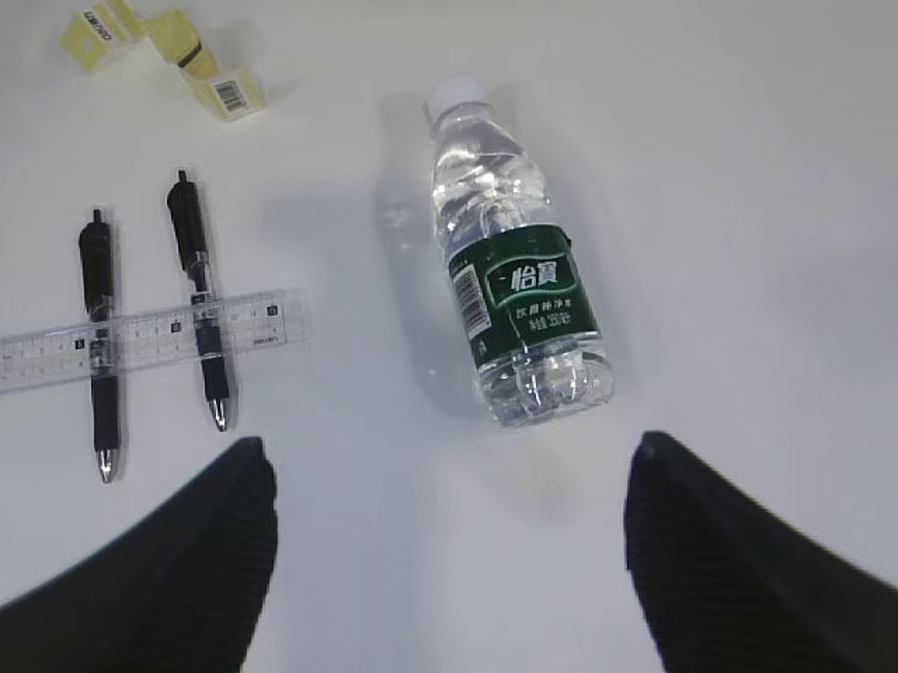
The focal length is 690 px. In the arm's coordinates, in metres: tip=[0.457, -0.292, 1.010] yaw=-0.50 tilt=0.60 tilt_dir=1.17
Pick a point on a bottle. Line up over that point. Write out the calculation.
Bottle: pixel (531, 328)
Going straight down, the gripper lands at: (467, 436)
Gap right in the picture ≈ 0.030 m
Gap up in the picture ≈ 0.046 m
Picture right, in the arm's axes = (cos(yaw), sin(yaw)) = (cos(-0.50), sin(-0.50)) = (0.878, -0.479)
Picture up, in the arm's axes = (-sin(yaw), cos(yaw)) = (0.479, 0.878)
Move = gap right × picture right + gap up × picture up = 0.030 × (0.878, -0.479) + 0.046 × (0.479, 0.878) = (0.048, 0.026) m
Target = tip + move = (0.457, -0.292) + (0.048, 0.026) = (0.505, -0.266) m
Distance to move = √(0.048² + 0.026²) = 0.055 m
Lined up already (within 0.02 m)? 0.055 ≥ 0.02, so no
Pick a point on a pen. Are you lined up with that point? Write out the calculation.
Pen: pixel (183, 196)
Going straight down, the gripper lands at: (467, 436)
Gap right in the picture ≈ -0.152 m
Gap up in the picture ≈ 0.130 m
Picture right, in the arm's axes = (cos(yaw), sin(yaw)) = (cos(-0.50), sin(-0.50)) = (0.878, -0.479)
Picture up, in the arm's axes = (-sin(yaw), cos(yaw)) = (0.479, 0.878)
Move = gap right × picture right + gap up × picture up = -0.152 × (0.878, -0.479) + 0.130 × (0.479, 0.878) = (-0.071, 0.187) m
Target = tip + move = (0.457, -0.292) + (-0.071, 0.187) = (0.386, -0.105) m
Distance to move = √((-0.071)² + 0.187²) = 0.200 m
Lined up (within 0.02 m)? 0.200 ≥ 0.02, so no
